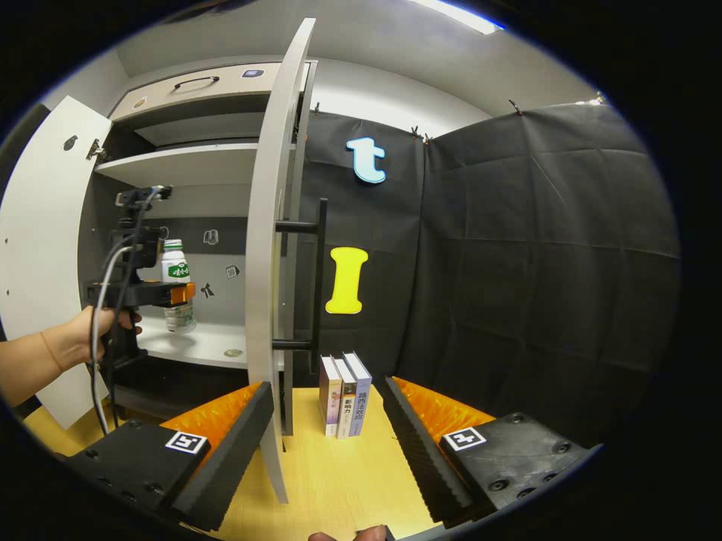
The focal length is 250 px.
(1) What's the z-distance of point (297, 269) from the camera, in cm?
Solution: about 94.5 cm
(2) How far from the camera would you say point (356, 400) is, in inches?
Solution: about 20.4 in
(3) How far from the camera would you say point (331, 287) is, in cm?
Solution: about 99.5 cm
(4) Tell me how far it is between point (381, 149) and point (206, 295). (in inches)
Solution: about 42.0 in
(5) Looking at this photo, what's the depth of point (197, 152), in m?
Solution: about 0.339 m
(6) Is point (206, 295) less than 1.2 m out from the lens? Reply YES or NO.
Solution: YES
